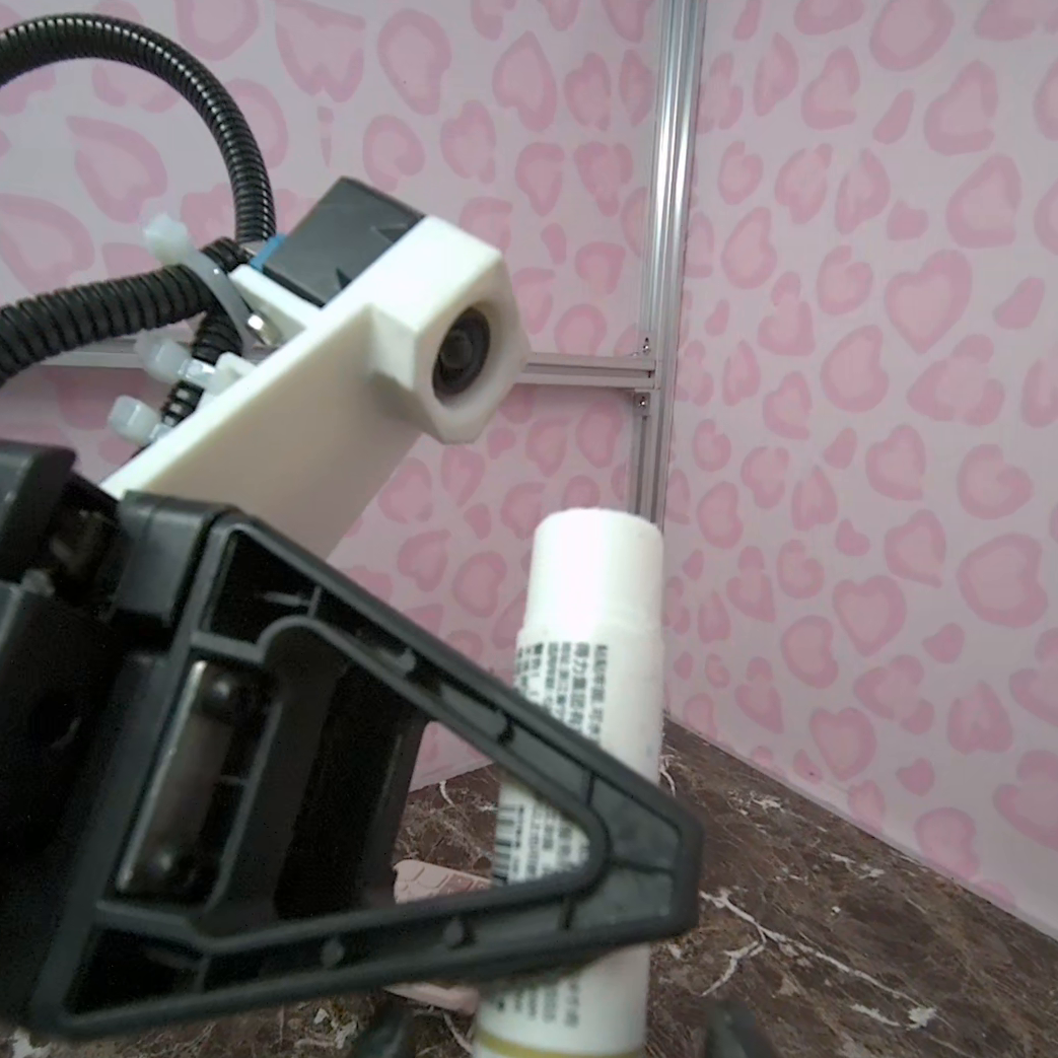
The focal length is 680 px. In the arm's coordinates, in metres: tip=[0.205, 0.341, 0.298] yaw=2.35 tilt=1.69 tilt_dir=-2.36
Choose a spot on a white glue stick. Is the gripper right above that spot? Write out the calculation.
White glue stick: pixel (589, 639)
Where the gripper would land: (547, 987)
Error right in the image: about 0.006 m
Error up in the image: about 0.026 m
Image right, in the arm's axes = (cos(yaw), sin(yaw)) = (cos(2.35), sin(2.35)) = (-0.703, 0.711)
Image up, in the arm's axes = (-sin(yaw), cos(yaw)) = (-0.711, -0.703)
Move = error right * image right + error up * image up = 0.006 * (-0.703, 0.711) + 0.026 * (-0.711, -0.703) = (-0.023, -0.014) m
Target = tip + move = (0.205, 0.341) + (-0.023, -0.014) = (0.182, 0.327) m
Distance to move = sqrt((-0.023)^2 + (-0.014)^2) = 0.027 m
Lined up (within 0.02 m)? 0.027 >= 0.02, so no
